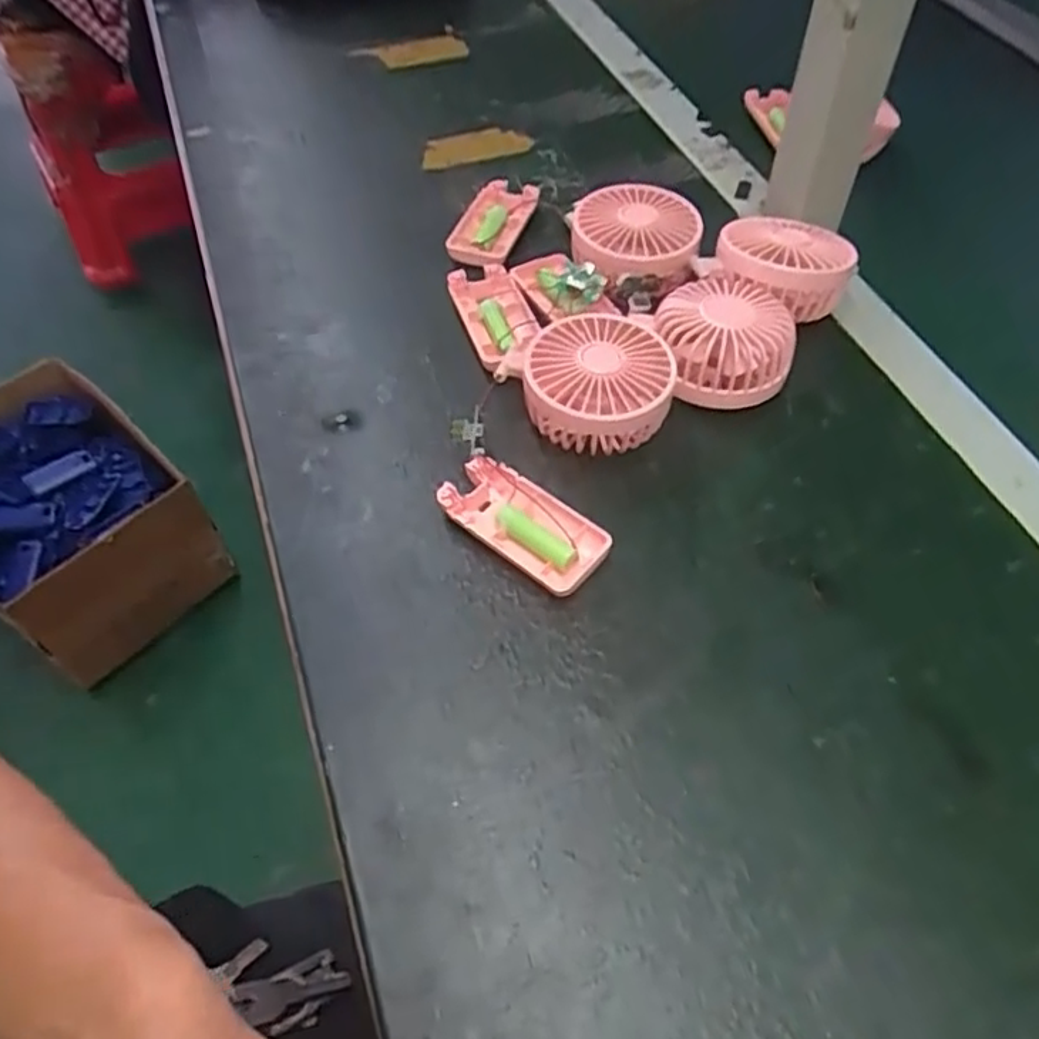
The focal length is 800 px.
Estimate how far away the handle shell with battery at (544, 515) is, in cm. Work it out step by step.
Edge pixels: (443, 482), (583, 582)
Real size ~ 9.4 cm
Apparent size = sqrt((583 - 443)**2 + (582 - 482)**2) = 172 px
Distance from the camera = focal length * real size / apparent size = 800 * 9.4 / 172 = 43.7 cm
